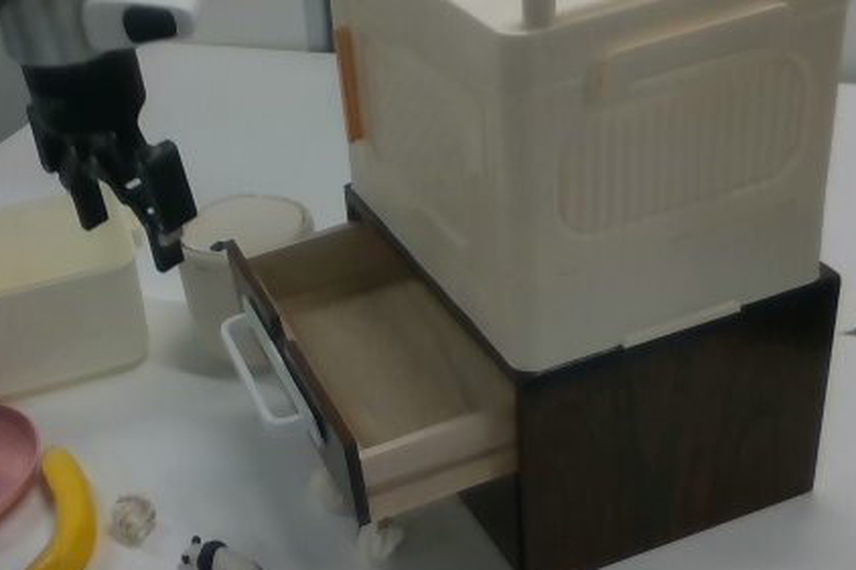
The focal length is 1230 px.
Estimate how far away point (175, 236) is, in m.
0.859
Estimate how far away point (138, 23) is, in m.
0.763
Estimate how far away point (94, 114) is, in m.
0.800
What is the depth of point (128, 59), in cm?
80.2
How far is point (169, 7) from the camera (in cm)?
75.7
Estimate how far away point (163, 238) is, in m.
0.852
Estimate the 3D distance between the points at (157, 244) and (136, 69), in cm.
12.1
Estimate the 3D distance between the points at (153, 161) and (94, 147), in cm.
6.2
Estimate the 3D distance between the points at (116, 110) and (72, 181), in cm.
10.9
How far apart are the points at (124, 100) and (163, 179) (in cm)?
5.7
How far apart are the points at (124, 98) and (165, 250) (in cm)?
11.3
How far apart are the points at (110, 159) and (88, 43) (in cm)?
9.4
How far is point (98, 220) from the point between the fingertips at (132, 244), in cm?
4.4
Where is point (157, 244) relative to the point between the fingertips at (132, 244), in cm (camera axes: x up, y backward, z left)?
-0.3, 5.1, -2.4
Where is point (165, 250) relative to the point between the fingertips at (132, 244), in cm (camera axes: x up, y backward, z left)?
-0.7, 4.9, -2.9
